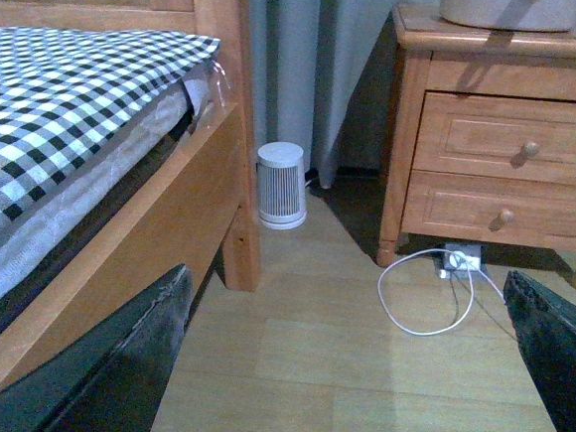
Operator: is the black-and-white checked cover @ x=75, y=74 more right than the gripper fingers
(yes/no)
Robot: No
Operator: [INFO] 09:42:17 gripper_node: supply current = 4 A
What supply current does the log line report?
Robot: The log line reports a supply current of 4 A.
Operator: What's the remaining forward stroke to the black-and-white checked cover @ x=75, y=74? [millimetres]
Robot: I'd say 268 mm.
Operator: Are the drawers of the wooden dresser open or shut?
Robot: Shut
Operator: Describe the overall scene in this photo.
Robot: This looks like a bedroom, with a wooden-framed bed on the left and a wooden dresser on the right. A pale ribbed cylinder stands on the floor between them, and a white cord lies looped near the dresser. Dark gripper fingers reach in from both lower sides.
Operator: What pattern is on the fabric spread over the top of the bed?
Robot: It has a dark and white checked pattern.
